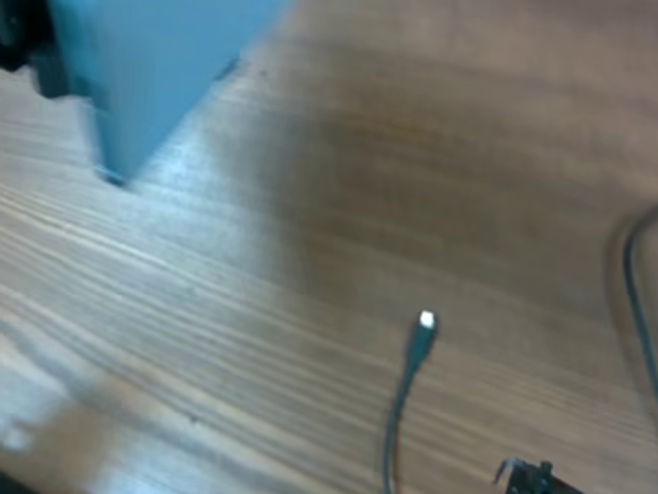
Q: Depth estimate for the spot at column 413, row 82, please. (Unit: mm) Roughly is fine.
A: Approximately 442 mm.
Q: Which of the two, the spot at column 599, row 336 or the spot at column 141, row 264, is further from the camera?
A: The spot at column 141, row 264.
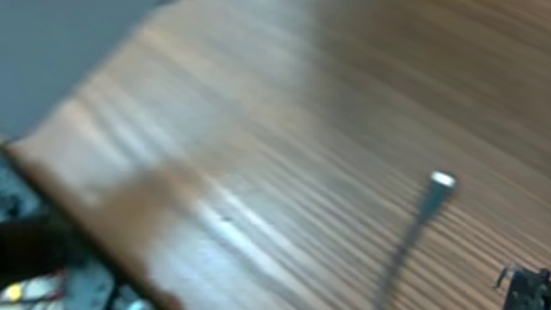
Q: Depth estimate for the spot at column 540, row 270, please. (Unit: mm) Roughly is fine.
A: Approximately 349 mm.
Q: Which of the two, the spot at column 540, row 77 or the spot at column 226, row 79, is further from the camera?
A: The spot at column 226, row 79.
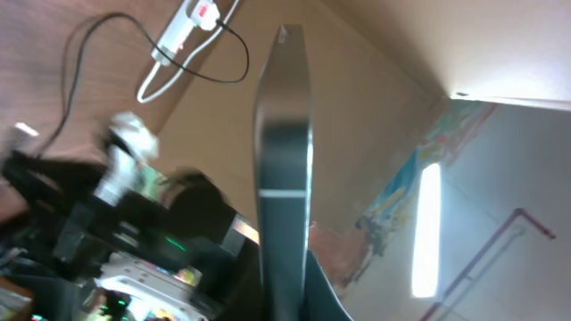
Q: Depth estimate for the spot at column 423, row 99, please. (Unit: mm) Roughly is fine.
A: Approximately 1008 mm.
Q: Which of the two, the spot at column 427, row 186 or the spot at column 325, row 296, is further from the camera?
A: The spot at column 427, row 186.
